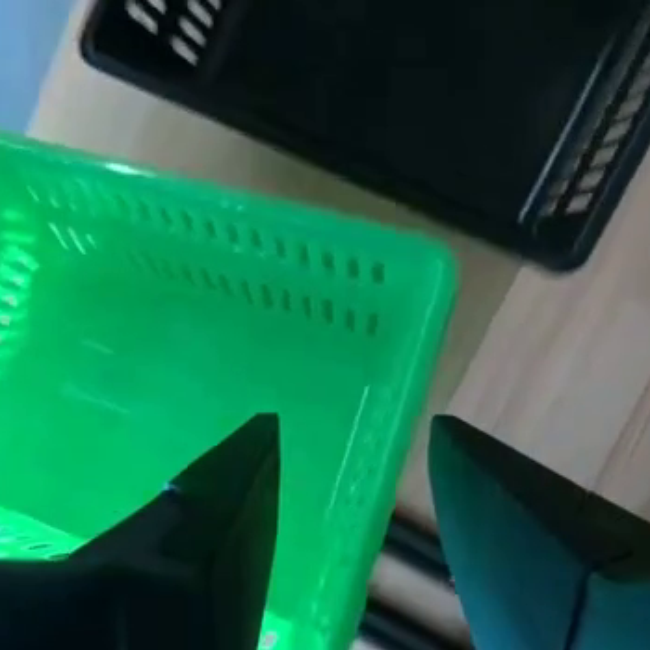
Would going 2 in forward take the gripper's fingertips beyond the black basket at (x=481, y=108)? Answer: nope
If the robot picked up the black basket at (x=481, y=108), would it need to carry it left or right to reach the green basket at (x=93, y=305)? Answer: left
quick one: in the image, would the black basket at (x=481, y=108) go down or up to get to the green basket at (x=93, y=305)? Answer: down
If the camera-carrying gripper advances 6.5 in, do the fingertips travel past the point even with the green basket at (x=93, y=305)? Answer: yep
